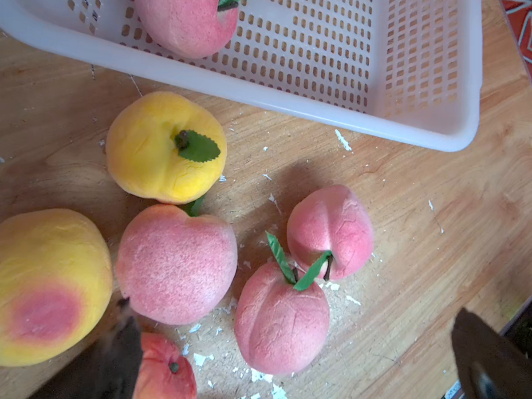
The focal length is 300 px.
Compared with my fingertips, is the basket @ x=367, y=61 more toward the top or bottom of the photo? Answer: Top
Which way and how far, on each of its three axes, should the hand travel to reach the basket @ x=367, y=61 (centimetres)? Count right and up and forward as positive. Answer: (9.4, 2.7, 30.2)
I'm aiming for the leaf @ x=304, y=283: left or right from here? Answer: right
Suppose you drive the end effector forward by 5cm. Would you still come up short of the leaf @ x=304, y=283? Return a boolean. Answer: True
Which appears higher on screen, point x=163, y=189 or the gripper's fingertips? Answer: Point x=163, y=189
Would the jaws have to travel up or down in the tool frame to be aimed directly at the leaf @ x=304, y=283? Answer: down
